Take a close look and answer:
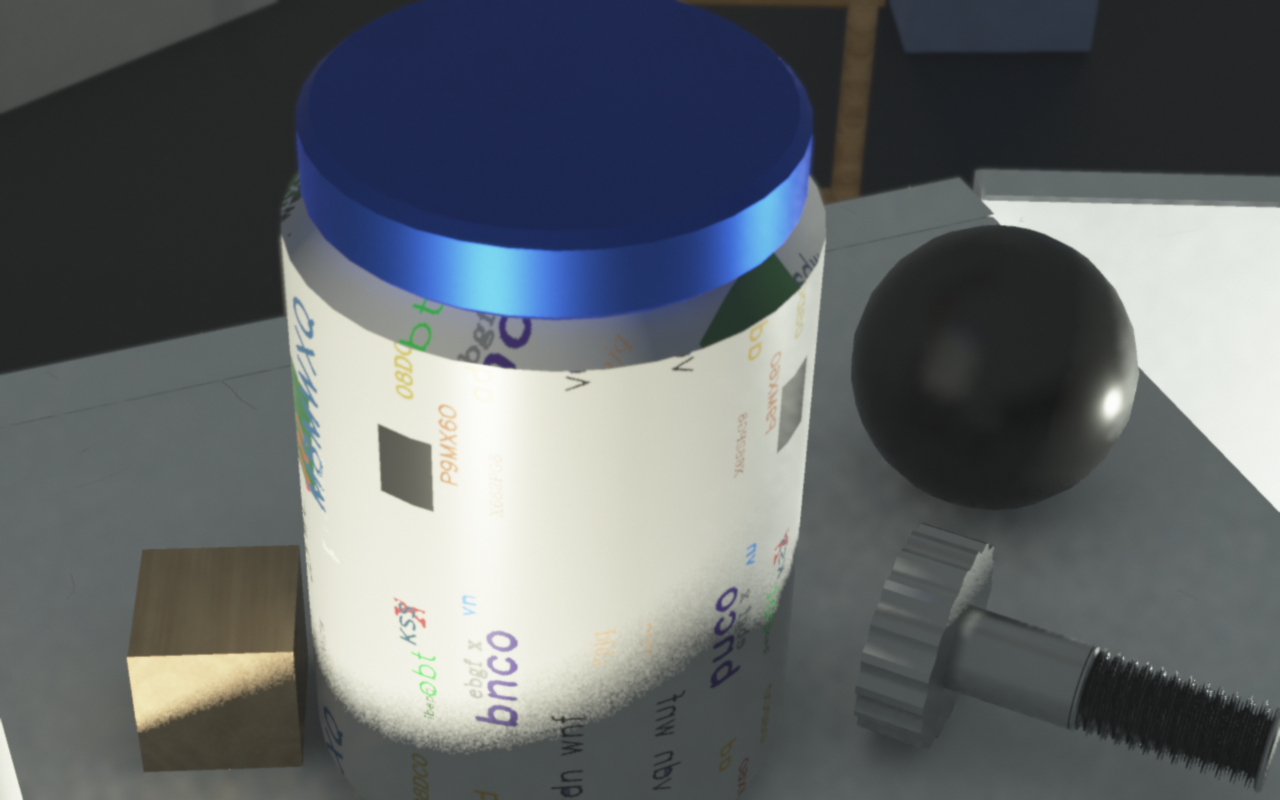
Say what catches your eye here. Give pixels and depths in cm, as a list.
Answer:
- jar [552, 396]: 32.7 cm
- bolt [1031, 671]: 40.0 cm

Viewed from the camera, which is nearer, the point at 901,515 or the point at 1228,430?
the point at 901,515

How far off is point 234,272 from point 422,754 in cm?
266.9

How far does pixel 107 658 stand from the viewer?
431mm

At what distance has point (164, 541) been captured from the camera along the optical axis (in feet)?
1.501

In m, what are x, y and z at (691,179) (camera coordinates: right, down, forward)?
(0.007, -0.031, 0.328)

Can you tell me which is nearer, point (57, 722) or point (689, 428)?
point (689, 428)

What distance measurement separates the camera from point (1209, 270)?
22.86 inches

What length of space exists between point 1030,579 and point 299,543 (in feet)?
0.473

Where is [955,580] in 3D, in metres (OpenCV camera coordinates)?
(0.054, 0.031, 0.398)

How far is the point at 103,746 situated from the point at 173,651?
1.27 inches

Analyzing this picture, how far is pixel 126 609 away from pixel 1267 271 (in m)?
0.299

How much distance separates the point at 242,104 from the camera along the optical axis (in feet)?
10.928

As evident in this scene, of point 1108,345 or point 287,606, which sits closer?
point 287,606

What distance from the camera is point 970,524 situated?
18.45 inches

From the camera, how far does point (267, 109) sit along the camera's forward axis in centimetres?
332.2

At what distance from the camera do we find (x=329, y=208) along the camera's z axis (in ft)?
1.088

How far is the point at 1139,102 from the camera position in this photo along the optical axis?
134.23 inches
